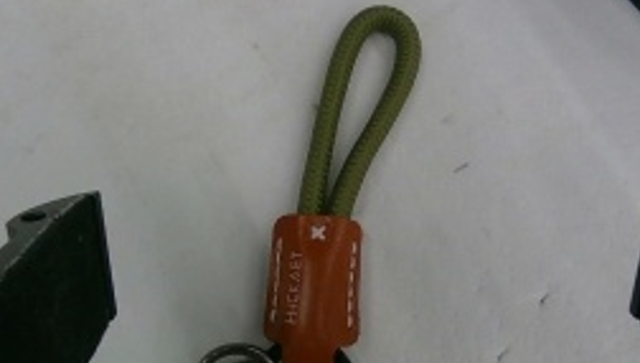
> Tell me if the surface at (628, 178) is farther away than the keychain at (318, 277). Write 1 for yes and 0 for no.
1
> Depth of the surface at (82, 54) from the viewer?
approximately 16.5 cm
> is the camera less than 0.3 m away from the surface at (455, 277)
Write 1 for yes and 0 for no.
1
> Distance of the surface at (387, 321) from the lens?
approximately 14.8 cm
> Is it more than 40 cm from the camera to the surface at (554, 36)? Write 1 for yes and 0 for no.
0
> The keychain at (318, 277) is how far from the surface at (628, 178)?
approximately 9.5 cm
